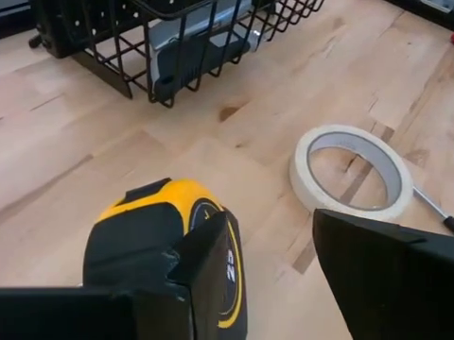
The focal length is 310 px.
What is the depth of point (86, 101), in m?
0.269
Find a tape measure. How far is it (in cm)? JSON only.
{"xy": [166, 208], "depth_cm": 13.2}
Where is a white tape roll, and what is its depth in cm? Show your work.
Location: (330, 136)
Edges: (290, 163), (411, 179)
Size in pixels = √((411 − 290)² + (179 − 163)²) = 122 px
True size ≈ 10.3 cm
Distance = focal length × true size / size in pixels = 310 × 10.3 / 122 = 26.2 cm
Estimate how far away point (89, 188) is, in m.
0.219
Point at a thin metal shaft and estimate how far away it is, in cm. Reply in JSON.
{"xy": [423, 196], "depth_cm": 26.8}
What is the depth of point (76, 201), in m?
0.211
